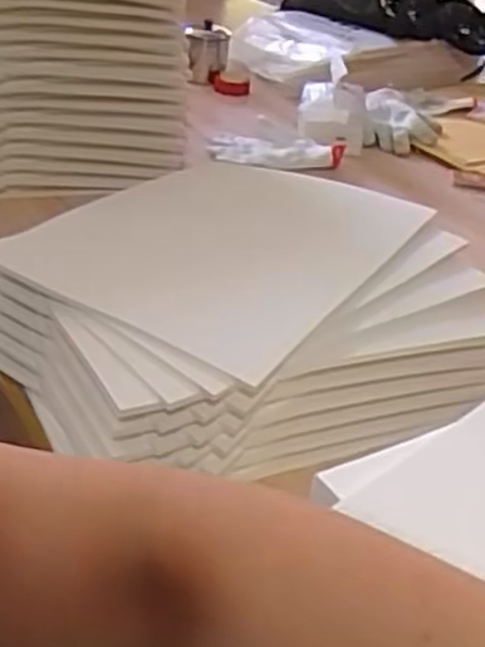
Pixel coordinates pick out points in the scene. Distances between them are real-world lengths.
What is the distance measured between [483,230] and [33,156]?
0.639m

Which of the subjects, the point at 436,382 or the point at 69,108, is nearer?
the point at 436,382

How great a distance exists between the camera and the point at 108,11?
3.301 ft

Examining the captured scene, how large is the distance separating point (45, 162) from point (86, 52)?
0.152m

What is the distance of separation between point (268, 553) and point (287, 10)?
1.639 meters

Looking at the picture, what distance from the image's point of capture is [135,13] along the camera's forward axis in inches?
40.47

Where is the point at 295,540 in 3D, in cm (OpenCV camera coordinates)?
(2.0, 8.3, 33.6)

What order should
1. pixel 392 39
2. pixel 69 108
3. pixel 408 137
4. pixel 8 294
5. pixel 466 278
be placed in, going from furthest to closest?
1. pixel 392 39
2. pixel 408 137
3. pixel 69 108
4. pixel 466 278
5. pixel 8 294

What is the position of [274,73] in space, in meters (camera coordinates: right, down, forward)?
(0.065, -0.497, 1.654)

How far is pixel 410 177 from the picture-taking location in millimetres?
1353

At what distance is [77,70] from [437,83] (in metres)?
0.962

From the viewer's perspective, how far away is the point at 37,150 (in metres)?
1.052

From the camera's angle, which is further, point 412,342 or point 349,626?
point 412,342

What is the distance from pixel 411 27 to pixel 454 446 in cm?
142.7

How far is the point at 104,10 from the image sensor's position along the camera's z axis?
1.003 m

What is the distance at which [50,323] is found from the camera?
682 mm

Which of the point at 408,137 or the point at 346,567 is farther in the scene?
the point at 408,137

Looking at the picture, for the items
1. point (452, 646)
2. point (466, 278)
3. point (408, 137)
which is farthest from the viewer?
point (408, 137)

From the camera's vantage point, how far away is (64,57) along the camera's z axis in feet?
3.294

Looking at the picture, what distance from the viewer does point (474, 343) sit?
761 millimetres

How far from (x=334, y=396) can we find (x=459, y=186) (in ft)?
2.444

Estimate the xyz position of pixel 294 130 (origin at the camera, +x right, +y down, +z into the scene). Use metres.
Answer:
(0.085, -0.315, 1.365)

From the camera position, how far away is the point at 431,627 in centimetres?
32.2
